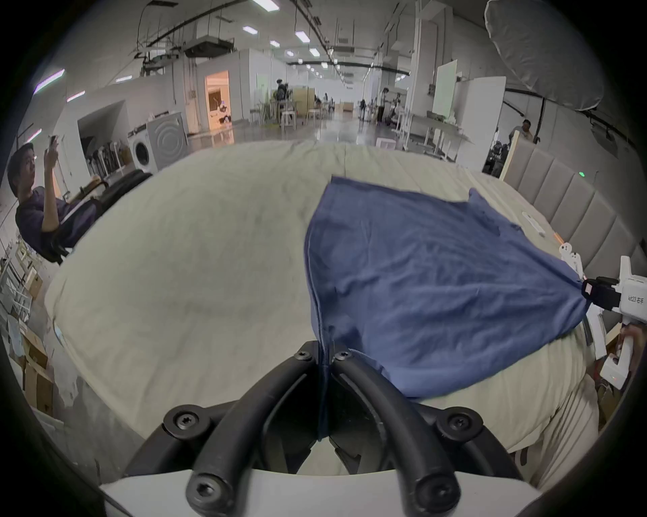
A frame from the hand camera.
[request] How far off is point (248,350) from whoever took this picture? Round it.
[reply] 17 cm
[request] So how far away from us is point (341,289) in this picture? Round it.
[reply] 22 cm
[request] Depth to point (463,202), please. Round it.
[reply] 44 cm
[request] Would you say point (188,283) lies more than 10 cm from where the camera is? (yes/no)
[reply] yes
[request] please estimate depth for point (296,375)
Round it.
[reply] 7 cm
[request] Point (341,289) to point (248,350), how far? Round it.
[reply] 12 cm
